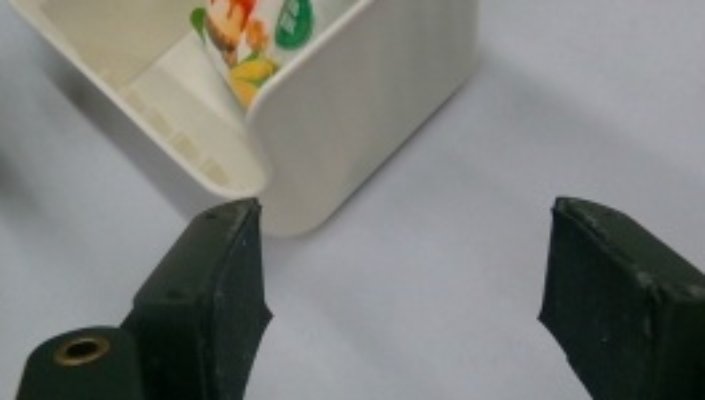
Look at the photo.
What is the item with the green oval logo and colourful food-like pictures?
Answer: It appears to be a printed food package.
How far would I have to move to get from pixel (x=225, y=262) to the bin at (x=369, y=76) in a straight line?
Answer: 13.4 cm.
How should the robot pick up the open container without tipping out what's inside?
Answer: Keep it level and lift gently.
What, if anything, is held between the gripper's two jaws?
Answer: Nothing is held between the jaws.
